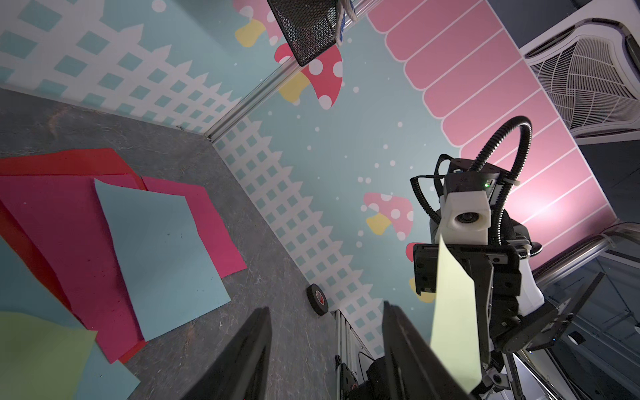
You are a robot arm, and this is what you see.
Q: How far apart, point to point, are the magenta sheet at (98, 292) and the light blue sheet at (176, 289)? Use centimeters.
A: about 8.9 centimeters
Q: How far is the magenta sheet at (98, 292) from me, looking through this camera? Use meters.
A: about 0.238 meters
